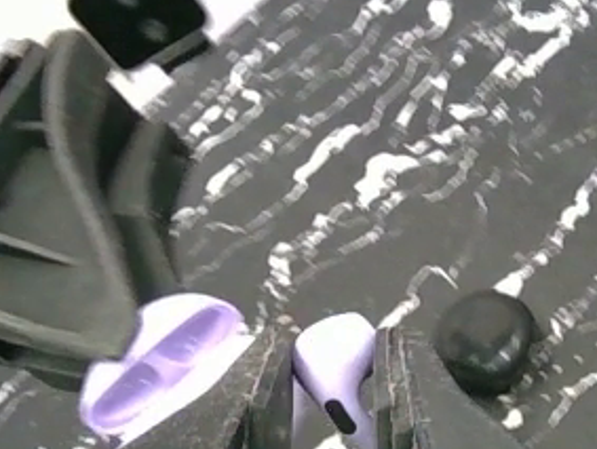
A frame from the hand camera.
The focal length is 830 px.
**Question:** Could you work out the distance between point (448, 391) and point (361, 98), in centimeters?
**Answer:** 46.3

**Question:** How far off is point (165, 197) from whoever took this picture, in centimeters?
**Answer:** 29.9

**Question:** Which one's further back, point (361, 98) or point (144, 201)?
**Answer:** point (361, 98)

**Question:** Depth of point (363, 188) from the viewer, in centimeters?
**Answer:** 50.5

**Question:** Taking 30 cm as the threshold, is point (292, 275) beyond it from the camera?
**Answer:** Yes.

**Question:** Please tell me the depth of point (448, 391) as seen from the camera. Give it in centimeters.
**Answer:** 10.6

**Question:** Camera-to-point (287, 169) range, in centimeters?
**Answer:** 55.4

